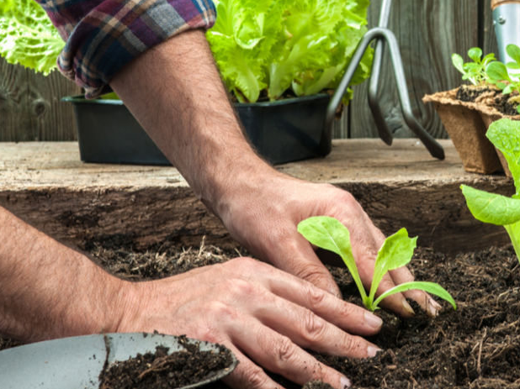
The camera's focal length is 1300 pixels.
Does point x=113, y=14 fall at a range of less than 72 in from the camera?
yep
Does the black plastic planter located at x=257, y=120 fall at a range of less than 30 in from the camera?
nope
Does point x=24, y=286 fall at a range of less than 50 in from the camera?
yep
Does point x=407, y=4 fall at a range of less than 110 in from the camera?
yep
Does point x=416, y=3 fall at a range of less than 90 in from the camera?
yep
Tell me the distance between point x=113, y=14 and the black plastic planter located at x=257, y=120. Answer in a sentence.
Going straight from point x=113, y=14 to the black plastic planter located at x=257, y=120 covers 255 mm.
